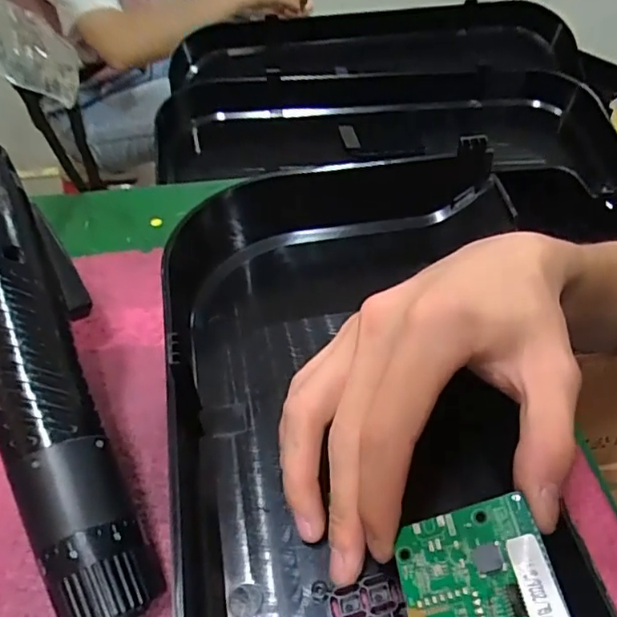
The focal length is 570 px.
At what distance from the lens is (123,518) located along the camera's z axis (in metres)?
0.20

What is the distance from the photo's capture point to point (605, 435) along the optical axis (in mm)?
706

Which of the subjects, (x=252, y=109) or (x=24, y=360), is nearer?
(x=24, y=360)

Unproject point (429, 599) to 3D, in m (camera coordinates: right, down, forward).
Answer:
(0.039, 0.094, 0.171)

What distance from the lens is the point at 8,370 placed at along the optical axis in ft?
0.71

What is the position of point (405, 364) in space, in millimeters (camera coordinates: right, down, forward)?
(33, 20, 188)

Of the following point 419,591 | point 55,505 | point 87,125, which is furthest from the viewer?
point 87,125

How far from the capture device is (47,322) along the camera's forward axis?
22.9 cm

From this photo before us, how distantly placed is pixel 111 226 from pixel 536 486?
306 mm

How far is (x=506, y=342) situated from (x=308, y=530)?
0.10 meters

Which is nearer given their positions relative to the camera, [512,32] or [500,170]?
[500,170]

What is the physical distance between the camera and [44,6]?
118.6 centimetres

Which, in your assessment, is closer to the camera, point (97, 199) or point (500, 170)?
point (97, 199)

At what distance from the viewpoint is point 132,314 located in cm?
31.4

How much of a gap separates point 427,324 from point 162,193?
0.27 meters

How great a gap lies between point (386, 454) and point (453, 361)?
0.04 meters

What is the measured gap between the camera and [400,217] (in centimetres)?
34.5

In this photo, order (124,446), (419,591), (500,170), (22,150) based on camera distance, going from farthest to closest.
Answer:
1. (22,150)
2. (500,170)
3. (124,446)
4. (419,591)

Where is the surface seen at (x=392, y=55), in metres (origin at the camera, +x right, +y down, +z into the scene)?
(0.116, -0.326, 0.782)

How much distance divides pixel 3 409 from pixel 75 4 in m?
1.07

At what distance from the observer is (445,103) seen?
68.9cm

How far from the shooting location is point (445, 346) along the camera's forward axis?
0.19 m
